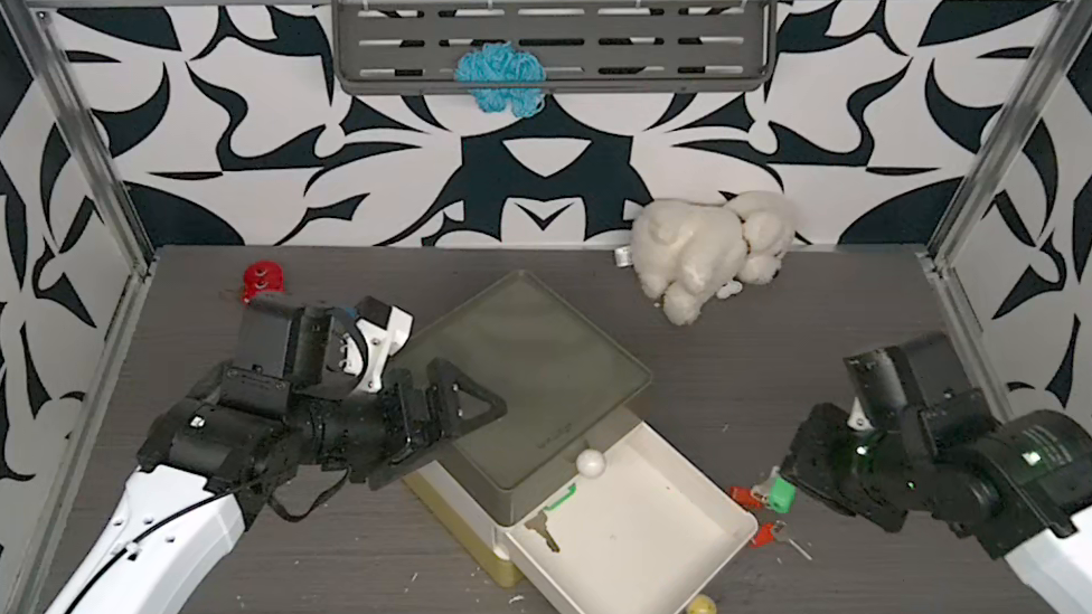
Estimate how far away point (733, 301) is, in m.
1.17
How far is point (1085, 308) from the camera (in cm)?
97.7
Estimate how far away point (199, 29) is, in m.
1.00
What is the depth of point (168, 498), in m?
0.50
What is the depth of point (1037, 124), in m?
1.07
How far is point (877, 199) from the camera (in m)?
1.20
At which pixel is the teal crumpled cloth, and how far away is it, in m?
(500, 77), 0.925 m
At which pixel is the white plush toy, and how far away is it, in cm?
(684, 253), 110.5 cm
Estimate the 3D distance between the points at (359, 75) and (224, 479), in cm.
58.5
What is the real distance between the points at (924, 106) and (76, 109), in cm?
107.5
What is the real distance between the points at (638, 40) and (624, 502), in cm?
54.8
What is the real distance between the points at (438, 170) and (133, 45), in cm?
40.1
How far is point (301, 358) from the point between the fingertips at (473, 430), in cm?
19.3
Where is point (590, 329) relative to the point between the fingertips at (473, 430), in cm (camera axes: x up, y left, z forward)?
8.9, -11.4, 13.4
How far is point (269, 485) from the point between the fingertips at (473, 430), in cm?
22.4
